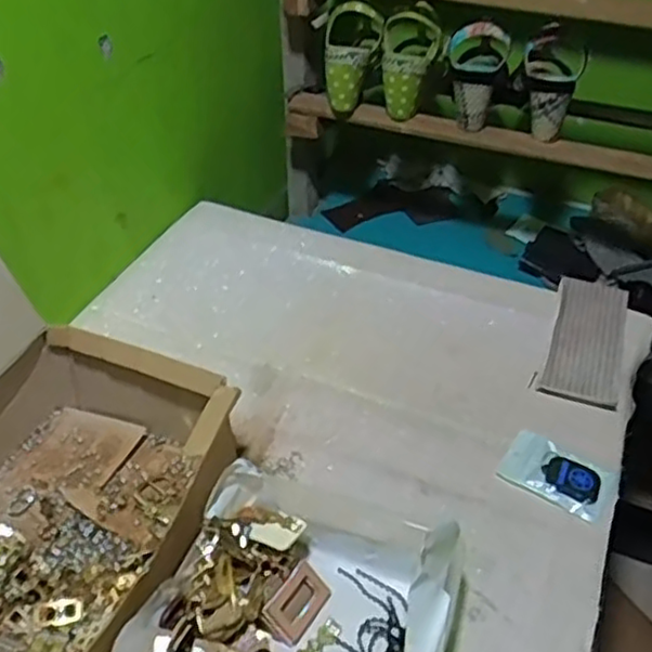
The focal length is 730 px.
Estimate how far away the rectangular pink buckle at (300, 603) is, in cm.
57.6
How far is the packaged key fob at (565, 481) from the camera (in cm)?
69.3
